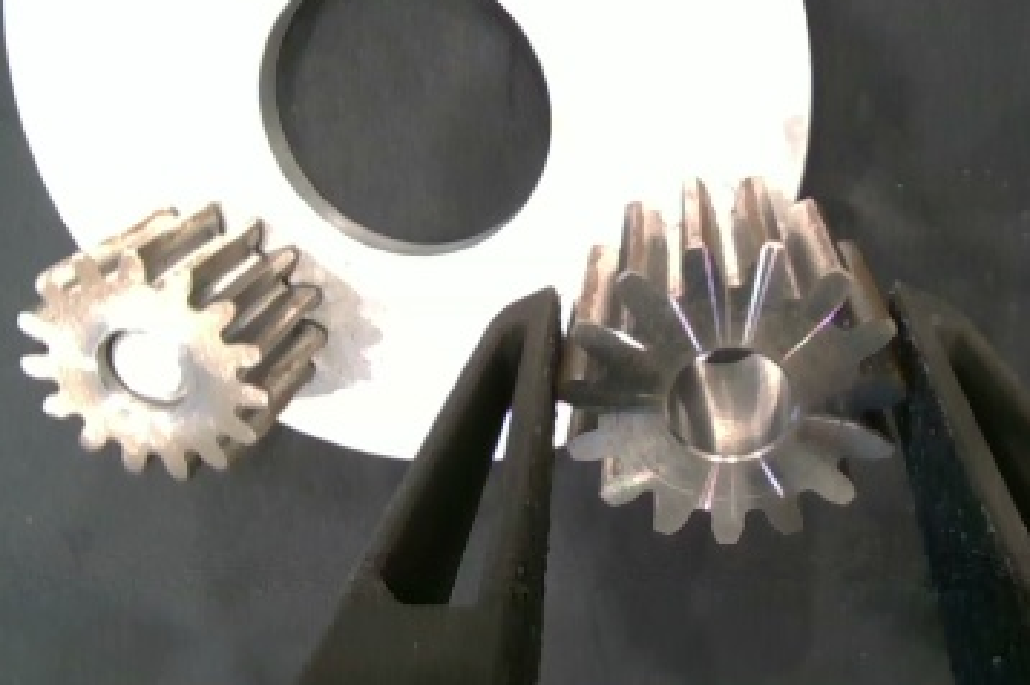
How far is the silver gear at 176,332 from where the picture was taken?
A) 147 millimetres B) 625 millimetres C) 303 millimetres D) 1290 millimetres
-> A)
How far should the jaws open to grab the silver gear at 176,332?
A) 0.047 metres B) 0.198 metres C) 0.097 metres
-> A)
